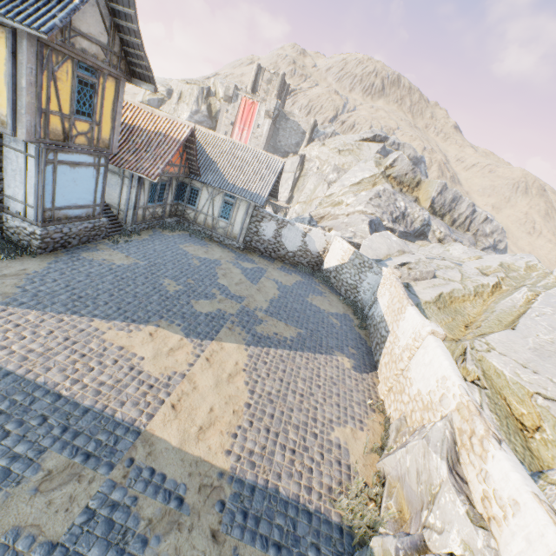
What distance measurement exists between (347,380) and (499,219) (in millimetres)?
70927

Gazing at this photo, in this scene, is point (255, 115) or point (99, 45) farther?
point (255, 115)

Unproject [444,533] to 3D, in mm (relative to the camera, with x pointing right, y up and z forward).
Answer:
(2952, -4540, 4934)

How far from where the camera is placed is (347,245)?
18.5 m

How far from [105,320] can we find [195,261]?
21.9 feet

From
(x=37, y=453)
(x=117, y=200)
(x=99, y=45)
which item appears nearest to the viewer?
(x=37, y=453)

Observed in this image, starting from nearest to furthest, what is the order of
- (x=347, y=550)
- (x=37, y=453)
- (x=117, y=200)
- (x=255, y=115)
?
(x=37, y=453) < (x=347, y=550) < (x=117, y=200) < (x=255, y=115)

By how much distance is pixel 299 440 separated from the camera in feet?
24.1

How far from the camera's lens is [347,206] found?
94.0ft

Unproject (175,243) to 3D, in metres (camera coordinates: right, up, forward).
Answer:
(-6.00, 2.00, 16.20)

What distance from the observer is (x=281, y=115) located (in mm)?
48781

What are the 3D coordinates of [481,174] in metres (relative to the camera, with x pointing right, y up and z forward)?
(54.69, 27.87, 74.62)

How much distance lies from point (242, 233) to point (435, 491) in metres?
16.3

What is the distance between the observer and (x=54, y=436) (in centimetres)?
547

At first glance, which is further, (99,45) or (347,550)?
(99,45)

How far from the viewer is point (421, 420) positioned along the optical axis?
755 cm

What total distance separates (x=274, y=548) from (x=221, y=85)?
61.0m

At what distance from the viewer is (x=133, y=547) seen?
177 inches

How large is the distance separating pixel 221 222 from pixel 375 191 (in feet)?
59.0

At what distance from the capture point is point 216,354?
9.14 meters

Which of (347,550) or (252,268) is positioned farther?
(252,268)

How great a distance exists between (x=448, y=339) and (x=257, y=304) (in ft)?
28.5

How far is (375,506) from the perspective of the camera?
6.47m
